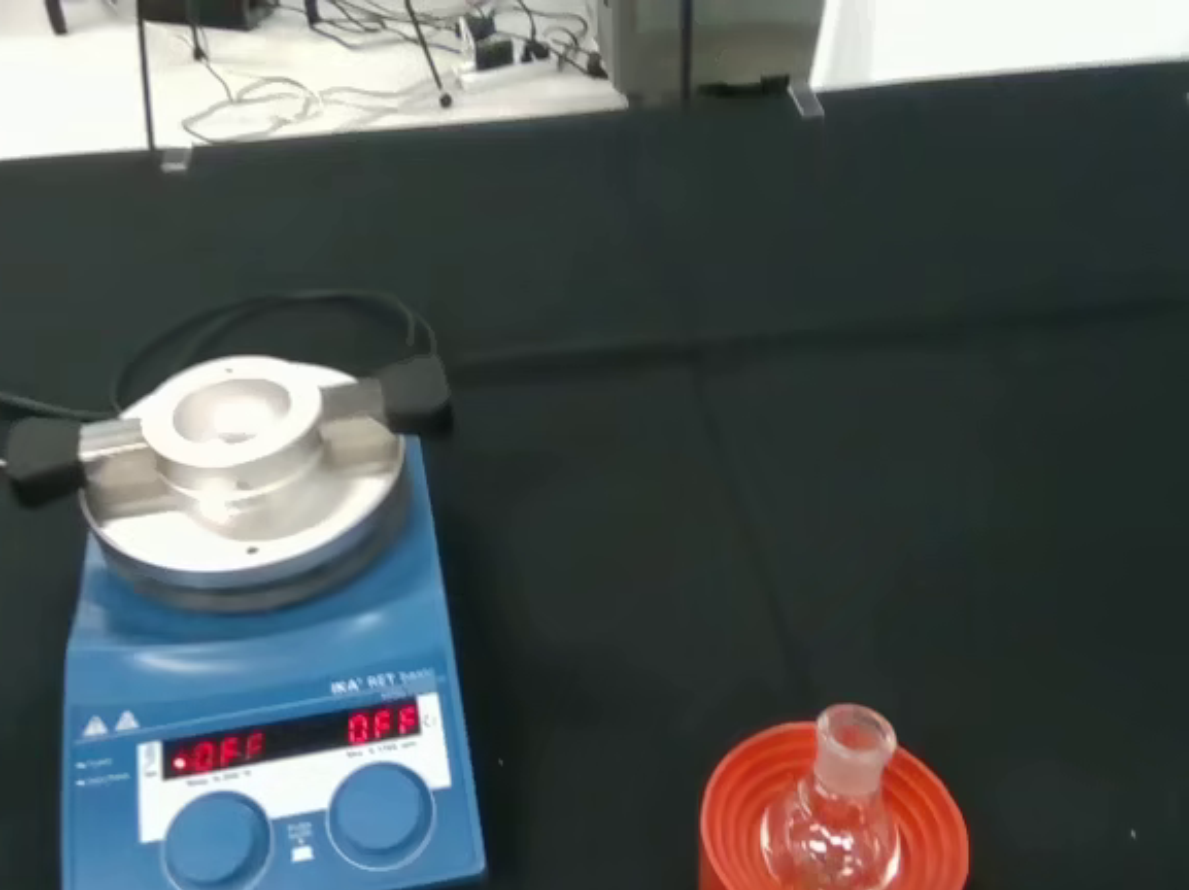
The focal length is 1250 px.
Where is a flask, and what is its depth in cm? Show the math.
Position in the image: (833, 825)
Edges: (767, 811), (895, 811)
Size in the image = 895 − 767 = 128 px
Physical size ≈ 4.5 cm
Depth = focal length × physical size / size in the image = 1250 × 4.5 / 128 = 43.9 cm
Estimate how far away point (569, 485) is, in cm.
67.9
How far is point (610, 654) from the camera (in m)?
0.590
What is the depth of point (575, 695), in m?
0.572
